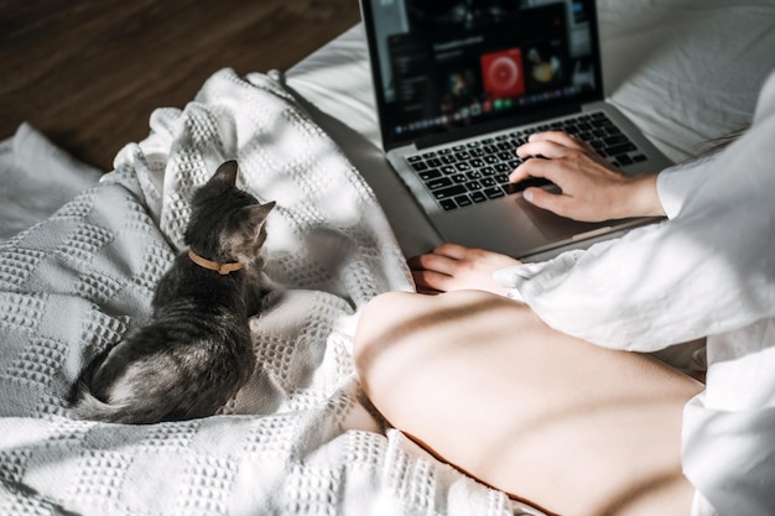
Guess how far the cat is from the lens. Give it in m. A rough figure will do.
~1.3m

Checking: how far is the surface at column 218, row 116 from my camera right now? Give it in m. A rough figure will do.
~1.6m

Measure the surface at column 649, row 339 to the cat near column 190, row 319, straight line. Give it in m. A rough figure will do.
~0.5m

i need the depth for the laptop keyboard
Give it in m. A rough figure will do.
~1.6m

Along the viewing direction, how far away is the laptop hinge? Give it in m. A rough figure will do.
~1.6m

Quick one: depth of the surface at column 531, row 230? Give it in m. A rough figure will do.
~1.5m

If I'm looking through this camera, how far away is the surface at column 649, row 339? Give it in m. A rough figure will do.
~1.1m

